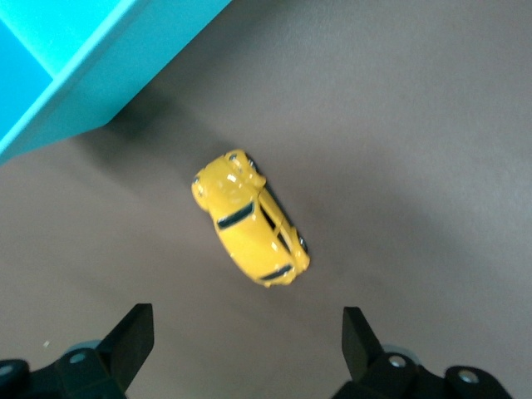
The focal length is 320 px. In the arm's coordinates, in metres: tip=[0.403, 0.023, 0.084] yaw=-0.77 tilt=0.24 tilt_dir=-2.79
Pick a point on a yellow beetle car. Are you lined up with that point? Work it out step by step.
Yellow beetle car: pixel (258, 234)
Where the gripper would land: (262, 266)
Offset right in the picture ~ -0.002 m
Offset up in the picture ~ 0.023 m
Picture right, in the arm's axes = (cos(yaw), sin(yaw)) = (cos(-0.77), sin(-0.77)) = (0.718, -0.696)
Picture up, in the arm's axes = (-sin(yaw), cos(yaw)) = (0.696, 0.718)
Move = offset right * picture right + offset up * picture up = -0.002 * (0.718, -0.696) + 0.023 * (0.696, 0.718) = (0.015, 0.018) m
Target = tip + move = (0.403, 0.023) + (0.015, 0.018) = (0.418, 0.041) m
Distance to move = sqrt(0.015**2 + 0.018**2) = 0.023 m
Lined up (within 0.02 m)? 0.023 >= 0.02, so no
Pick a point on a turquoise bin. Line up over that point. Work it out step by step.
Turquoise bin: pixel (76, 58)
Where the gripper would land: (262, 266)
Offset right in the picture ~ -0.061 m
Offset up in the picture ~ 0.126 m
Picture right, in the arm's axes = (cos(yaw), sin(yaw)) = (cos(-0.77), sin(-0.77)) = (0.718, -0.696)
Picture up, in the arm's axes = (-sin(yaw), cos(yaw)) = (0.696, 0.718)
Move = offset right * picture right + offset up * picture up = -0.061 * (0.718, -0.696) + 0.126 * (0.696, 0.718) = (0.044, 0.133) m
Target = tip + move = (0.403, 0.023) + (0.044, 0.133) = (0.447, 0.156) m
Distance to move = sqrt(0.044**2 + 0.133**2) = 0.140 m
Lined up already (within 0.02 m)? 0.140 >= 0.02, so no
